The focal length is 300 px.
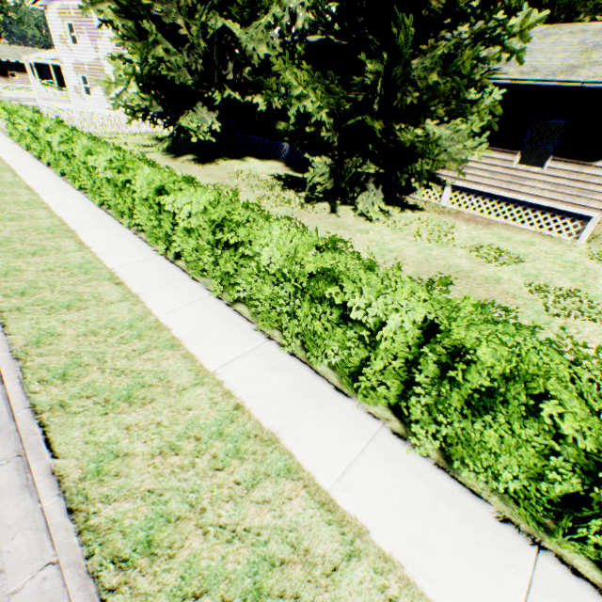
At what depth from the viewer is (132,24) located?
13.2m

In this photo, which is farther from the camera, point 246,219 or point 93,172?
point 93,172

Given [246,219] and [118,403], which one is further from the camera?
[246,219]

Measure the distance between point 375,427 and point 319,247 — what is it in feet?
9.24

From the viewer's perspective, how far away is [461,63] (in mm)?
7398

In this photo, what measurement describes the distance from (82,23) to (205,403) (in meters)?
35.0

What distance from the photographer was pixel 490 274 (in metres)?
8.06

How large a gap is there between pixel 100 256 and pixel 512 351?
8.04 m

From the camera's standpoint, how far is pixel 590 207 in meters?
10.1

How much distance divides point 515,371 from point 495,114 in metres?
11.2

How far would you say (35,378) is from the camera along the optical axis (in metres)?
4.09

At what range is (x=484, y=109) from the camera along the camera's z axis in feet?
29.1

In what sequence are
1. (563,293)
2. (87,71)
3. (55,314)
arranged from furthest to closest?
(87,71)
(563,293)
(55,314)

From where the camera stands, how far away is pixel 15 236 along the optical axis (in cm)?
750

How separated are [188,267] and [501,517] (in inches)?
264

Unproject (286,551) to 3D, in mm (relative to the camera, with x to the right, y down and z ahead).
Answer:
(-134, 2298, 2760)

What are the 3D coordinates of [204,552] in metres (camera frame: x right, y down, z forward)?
(-0.87, 2.26, 2.71)

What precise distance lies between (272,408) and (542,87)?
43.2 ft

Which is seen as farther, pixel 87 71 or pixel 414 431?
pixel 87 71

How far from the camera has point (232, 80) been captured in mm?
14477

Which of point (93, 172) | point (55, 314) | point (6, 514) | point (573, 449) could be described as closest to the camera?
point (573, 449)

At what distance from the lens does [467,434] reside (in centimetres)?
321

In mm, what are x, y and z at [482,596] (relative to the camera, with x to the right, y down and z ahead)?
(1572, 2568, 2613)
